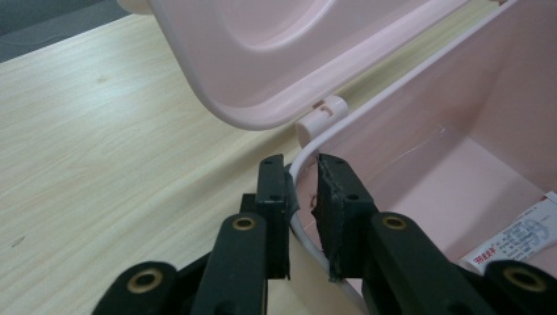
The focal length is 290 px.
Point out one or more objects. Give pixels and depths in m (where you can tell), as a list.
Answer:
- white label (519, 239): 0.195 m
- thin wall (474, 85): 0.216 m
- hinge (322, 114)

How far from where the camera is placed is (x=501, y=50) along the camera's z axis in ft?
0.623

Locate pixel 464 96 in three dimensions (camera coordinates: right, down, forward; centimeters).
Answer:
(15.0, -4.9, 22.6)

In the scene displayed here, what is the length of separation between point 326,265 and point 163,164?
19.4 centimetres

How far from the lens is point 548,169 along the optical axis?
21.7 cm

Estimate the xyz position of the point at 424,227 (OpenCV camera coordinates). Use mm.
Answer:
(110, 53, 210)

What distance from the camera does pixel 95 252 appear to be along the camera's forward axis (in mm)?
201

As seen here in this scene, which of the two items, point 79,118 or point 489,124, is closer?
point 489,124

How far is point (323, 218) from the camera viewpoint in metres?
0.089

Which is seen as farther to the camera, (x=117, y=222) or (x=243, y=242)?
(x=117, y=222)

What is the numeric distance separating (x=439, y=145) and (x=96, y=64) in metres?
0.343

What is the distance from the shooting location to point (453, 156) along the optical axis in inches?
9.47

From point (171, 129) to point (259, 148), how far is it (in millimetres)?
82

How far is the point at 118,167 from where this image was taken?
23.5 centimetres

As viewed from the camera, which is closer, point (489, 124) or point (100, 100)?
point (489, 124)

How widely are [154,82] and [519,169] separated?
1.109 ft

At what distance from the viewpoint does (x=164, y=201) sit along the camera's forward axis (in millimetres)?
221

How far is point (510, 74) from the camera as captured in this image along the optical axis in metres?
0.203
